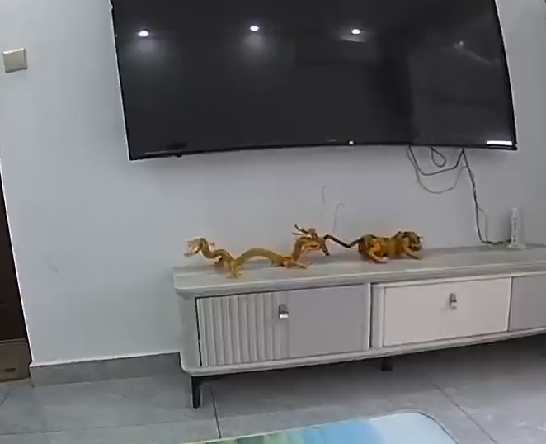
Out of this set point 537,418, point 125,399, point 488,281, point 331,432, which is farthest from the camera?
point 488,281

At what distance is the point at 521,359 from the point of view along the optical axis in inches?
75.88

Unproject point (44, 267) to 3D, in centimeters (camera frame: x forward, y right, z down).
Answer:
(174.8, -84.4, 15.4)

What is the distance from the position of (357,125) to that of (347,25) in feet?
1.273

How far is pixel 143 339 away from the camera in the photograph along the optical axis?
1.835 m

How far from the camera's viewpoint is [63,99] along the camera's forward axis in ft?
5.614

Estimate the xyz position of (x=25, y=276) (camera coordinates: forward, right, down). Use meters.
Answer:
(1.740, -0.924, 0.184)

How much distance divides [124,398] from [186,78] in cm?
116.3

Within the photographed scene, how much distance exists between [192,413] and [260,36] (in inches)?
52.45

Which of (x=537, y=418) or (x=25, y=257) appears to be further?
(x=25, y=257)

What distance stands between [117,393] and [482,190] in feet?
5.645

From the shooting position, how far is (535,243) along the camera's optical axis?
2.178 meters

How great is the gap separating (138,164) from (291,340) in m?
0.811

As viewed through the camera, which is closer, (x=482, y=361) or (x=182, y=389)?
(x=182, y=389)

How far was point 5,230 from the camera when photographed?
2.262 m

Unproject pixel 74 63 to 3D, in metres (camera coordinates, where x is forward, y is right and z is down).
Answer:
(1.709, -0.684, -0.613)

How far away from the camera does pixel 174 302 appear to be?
72.37 inches

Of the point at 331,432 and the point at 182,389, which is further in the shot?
the point at 182,389

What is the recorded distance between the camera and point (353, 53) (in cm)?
184.9

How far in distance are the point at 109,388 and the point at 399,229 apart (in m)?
1.293

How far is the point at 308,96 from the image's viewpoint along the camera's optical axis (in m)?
1.827

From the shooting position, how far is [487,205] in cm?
209.2

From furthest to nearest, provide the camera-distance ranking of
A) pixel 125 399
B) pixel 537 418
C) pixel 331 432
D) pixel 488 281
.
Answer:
pixel 488 281
pixel 125 399
pixel 537 418
pixel 331 432
